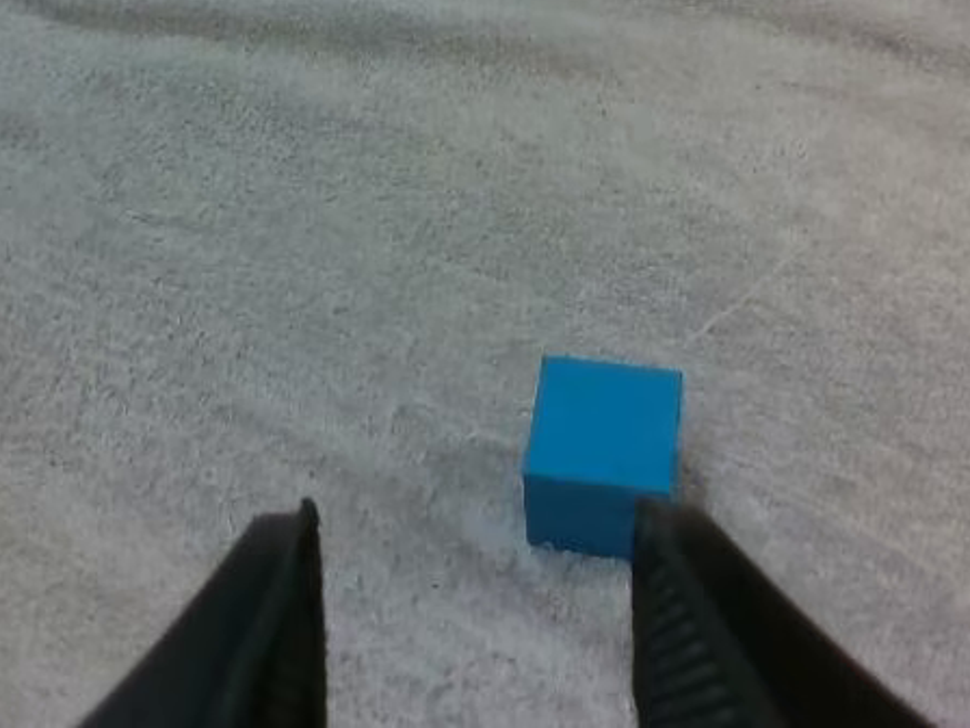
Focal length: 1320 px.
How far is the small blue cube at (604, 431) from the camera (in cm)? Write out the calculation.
Physical size ≈ 5.3 cm
Opposite edges: (590, 554), (612, 364)
Size in the image = √((612 − 590)² + (554 − 364)²) = 191 px
Depth = focal length × physical size ÷ size in the image = 1320 × 5.3 ÷ 191 = 36.6 cm
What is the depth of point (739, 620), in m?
0.09
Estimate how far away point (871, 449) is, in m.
0.38
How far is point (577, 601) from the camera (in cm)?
36.0
